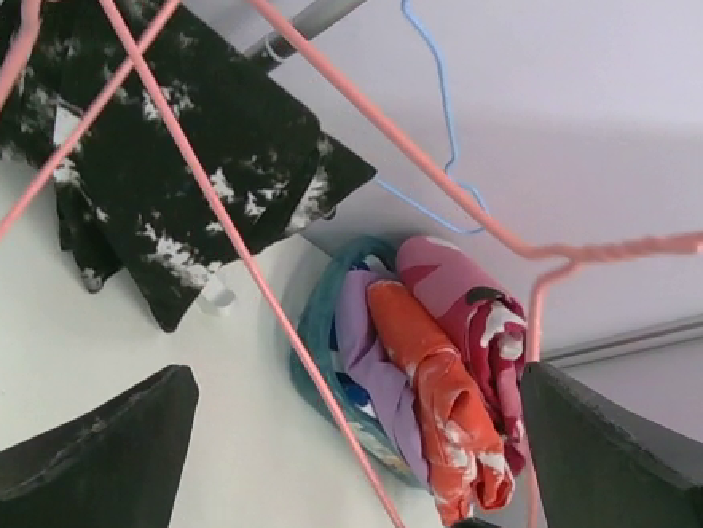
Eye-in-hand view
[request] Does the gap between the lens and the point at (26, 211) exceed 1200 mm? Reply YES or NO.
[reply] NO
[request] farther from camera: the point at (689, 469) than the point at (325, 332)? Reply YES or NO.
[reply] NO
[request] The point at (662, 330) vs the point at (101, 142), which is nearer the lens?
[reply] the point at (101, 142)
